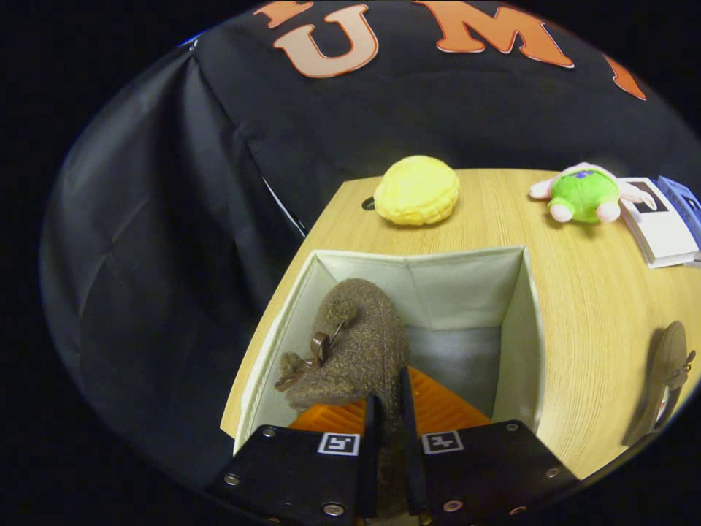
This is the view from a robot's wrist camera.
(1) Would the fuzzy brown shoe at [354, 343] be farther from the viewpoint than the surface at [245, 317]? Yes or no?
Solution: No
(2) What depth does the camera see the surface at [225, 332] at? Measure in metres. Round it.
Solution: Around 0.73 metres.
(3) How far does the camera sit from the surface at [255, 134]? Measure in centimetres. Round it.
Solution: I'd estimate 70 centimetres.
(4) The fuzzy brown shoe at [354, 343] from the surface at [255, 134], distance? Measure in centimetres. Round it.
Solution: I get 89 centimetres.
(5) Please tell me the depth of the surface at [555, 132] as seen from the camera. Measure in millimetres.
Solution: The surface at [555, 132] sits about 336 millimetres away.
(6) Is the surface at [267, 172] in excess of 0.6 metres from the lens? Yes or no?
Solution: Yes
